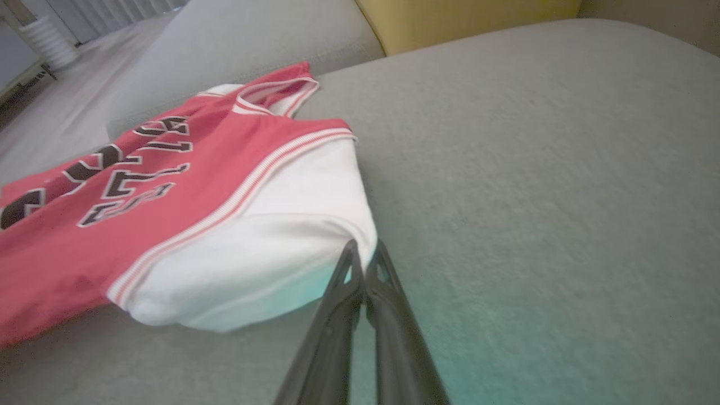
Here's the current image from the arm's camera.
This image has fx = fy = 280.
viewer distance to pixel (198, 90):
47.5 cm
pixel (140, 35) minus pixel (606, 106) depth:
216.7 cm
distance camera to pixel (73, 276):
15.3 cm
